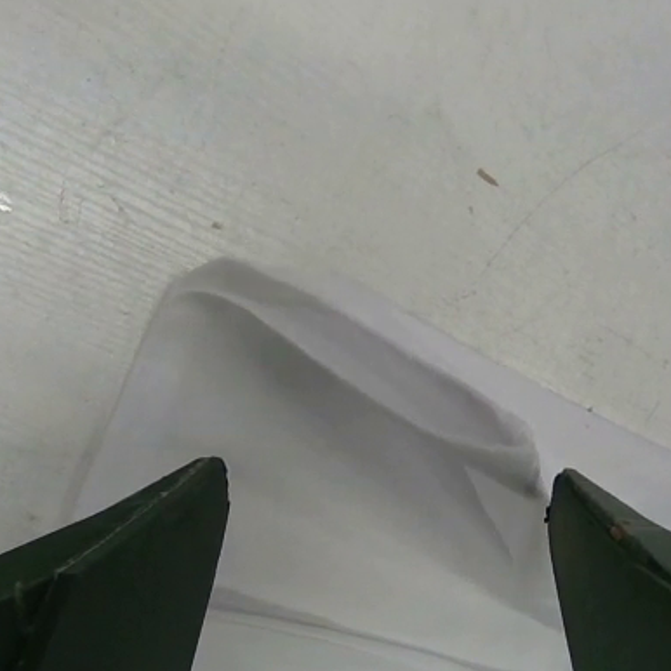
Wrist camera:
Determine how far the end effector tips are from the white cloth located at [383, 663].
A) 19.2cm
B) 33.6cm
A

